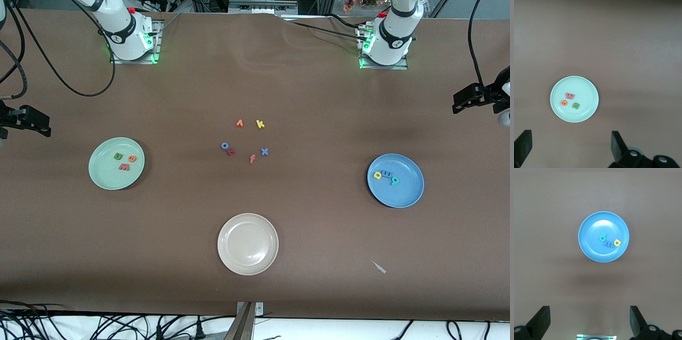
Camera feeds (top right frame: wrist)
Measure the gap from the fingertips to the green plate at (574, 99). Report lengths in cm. 41.4 cm.
